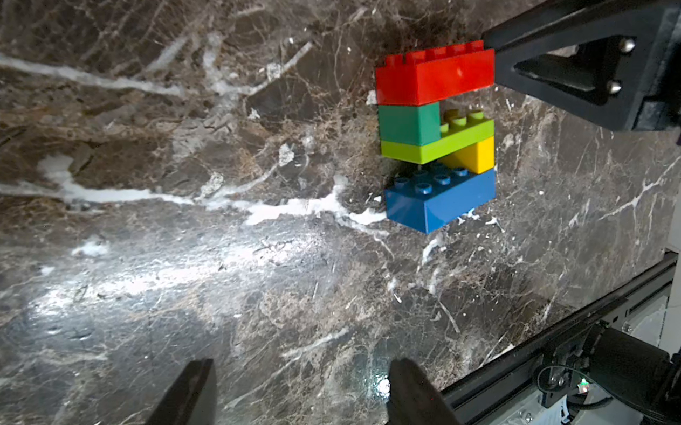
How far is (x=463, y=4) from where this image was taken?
0.233 metres

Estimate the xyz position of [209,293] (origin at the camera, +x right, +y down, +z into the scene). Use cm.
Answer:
(-6.4, 3.6, 17.5)

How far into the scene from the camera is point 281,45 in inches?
6.48

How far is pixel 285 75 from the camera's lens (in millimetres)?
170

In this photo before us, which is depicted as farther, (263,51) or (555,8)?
(555,8)

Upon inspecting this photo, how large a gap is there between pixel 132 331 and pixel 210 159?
7.9cm

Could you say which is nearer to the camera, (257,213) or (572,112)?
(257,213)

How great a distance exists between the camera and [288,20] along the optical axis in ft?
0.538

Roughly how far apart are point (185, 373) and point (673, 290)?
2.716 ft

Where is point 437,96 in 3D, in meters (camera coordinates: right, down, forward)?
(0.049, -0.058, 0.191)

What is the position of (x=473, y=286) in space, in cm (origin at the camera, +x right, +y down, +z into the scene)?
(10.5, 5.5, 31.7)

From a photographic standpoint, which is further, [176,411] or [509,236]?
[509,236]

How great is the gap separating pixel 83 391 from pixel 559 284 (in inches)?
16.91

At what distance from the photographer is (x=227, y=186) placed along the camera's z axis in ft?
0.546

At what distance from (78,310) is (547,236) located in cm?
38.4

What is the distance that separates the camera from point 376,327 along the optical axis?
0.840 ft

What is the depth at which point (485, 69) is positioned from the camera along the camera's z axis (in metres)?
0.210

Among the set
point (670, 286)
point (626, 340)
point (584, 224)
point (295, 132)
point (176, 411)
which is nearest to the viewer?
point (176, 411)

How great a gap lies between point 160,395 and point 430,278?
18.7cm

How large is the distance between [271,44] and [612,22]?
0.540 ft

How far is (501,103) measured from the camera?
0.927 feet

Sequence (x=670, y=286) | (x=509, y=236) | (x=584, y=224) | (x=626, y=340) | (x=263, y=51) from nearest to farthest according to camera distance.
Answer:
(x=263, y=51) → (x=509, y=236) → (x=584, y=224) → (x=626, y=340) → (x=670, y=286)

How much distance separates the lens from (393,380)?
3.81 inches
